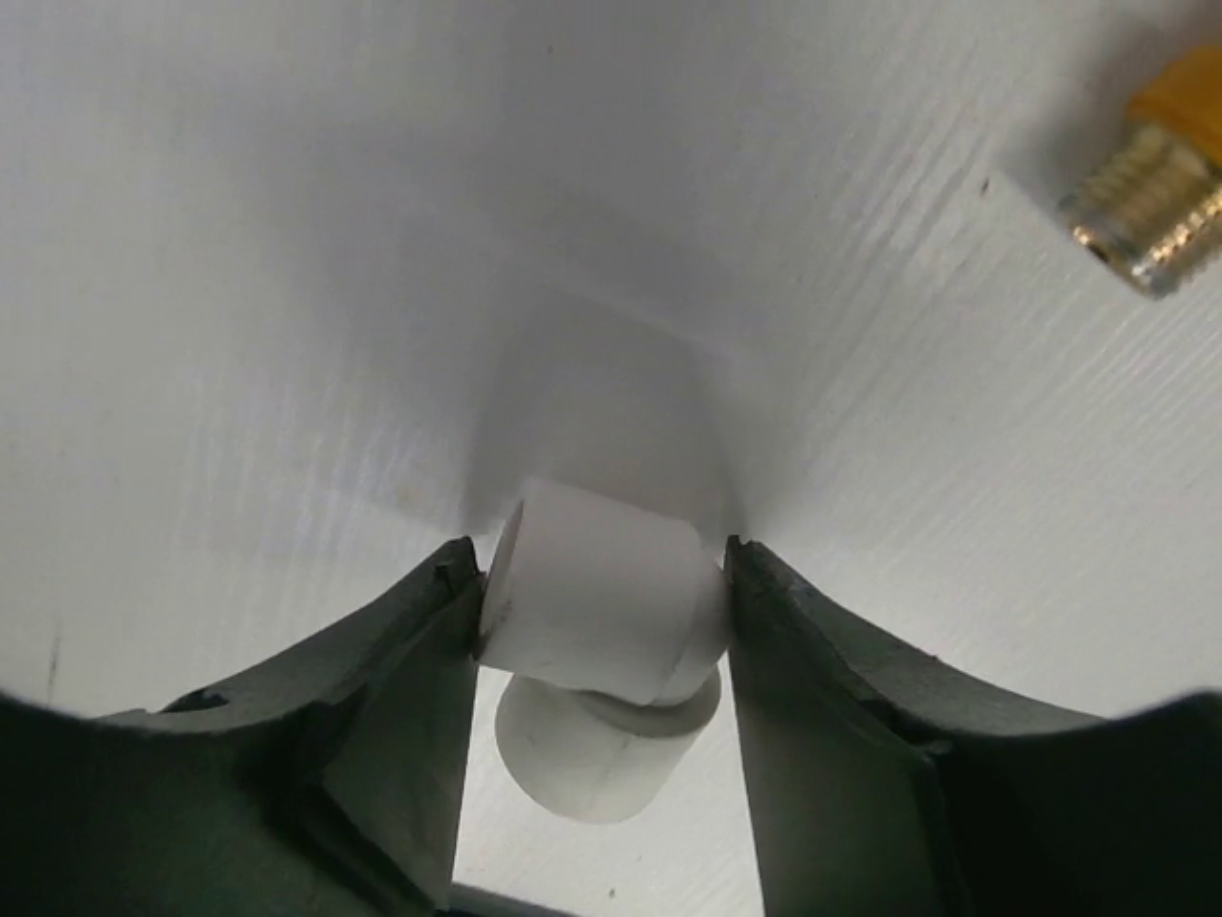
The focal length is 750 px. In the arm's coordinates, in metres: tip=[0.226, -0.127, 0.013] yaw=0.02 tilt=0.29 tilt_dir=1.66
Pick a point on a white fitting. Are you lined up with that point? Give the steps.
White fitting: pixel (592, 755)
Where the gripper would land: (607, 556)
Offset right in the picture: about -0.002 m
Offset up in the picture: about -0.020 m
Picture right, in the arm's axes = (cos(yaw), sin(yaw)) = (cos(0.02), sin(0.02)) = (1.000, 0.020)
Picture up, in the arm's axes = (-sin(yaw), cos(yaw)) = (-0.020, 1.000)
Move = offset right * picture right + offset up * picture up = -0.002 * (1.000, 0.020) + (-0.020) * (-0.020, 1.000) = (-0.002, -0.020) m
Goal = tip + move = (0.226, -0.127) + (-0.002, -0.020) = (0.224, -0.147) m
Distance to move = sqrt((-0.002)^2 + (-0.020)^2) = 0.02010 m
Lined up (within 0.02 m)? 0.02010 >= 0.02, so no
